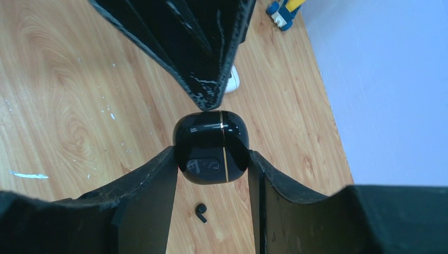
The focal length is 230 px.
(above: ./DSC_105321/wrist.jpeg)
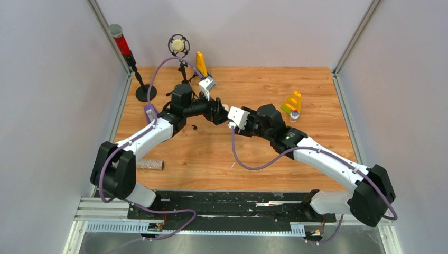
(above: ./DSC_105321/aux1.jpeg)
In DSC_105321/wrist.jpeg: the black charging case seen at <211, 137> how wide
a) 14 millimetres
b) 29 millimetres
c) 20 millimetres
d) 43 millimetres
d

